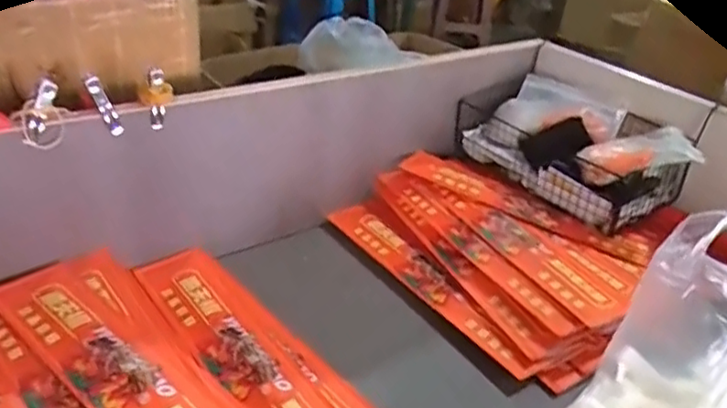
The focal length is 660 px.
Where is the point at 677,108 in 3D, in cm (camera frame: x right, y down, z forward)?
(38.7, -11.8, 81.3)

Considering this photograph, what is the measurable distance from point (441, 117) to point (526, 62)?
152 mm

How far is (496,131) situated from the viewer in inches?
34.95

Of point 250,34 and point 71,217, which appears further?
point 250,34

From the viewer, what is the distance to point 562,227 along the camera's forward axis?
789mm

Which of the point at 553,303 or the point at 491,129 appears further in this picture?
the point at 491,129

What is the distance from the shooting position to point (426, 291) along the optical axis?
732 mm

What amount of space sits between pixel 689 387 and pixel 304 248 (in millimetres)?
445

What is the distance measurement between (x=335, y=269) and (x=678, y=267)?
40.4cm

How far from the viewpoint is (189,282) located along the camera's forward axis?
68.9 cm

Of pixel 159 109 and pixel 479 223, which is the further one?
pixel 479 223

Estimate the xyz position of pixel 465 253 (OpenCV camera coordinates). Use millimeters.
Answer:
(116, 57, 746)

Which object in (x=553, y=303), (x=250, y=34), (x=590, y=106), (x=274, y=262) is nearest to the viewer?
(x=553, y=303)

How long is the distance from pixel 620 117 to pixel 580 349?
33.7 cm

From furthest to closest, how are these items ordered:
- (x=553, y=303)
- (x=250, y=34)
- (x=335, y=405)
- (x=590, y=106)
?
(x=250, y=34), (x=590, y=106), (x=553, y=303), (x=335, y=405)

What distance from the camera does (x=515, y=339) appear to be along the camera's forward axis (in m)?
0.667

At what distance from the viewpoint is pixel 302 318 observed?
70.2 cm

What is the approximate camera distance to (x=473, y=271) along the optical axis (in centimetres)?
73.5

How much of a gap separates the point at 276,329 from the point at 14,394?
24.3 cm

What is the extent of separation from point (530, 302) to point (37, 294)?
0.479 metres

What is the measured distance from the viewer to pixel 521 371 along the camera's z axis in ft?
2.119

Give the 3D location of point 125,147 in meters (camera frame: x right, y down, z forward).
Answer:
(-0.244, -0.058, 0.677)

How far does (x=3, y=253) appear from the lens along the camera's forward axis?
2.537 ft
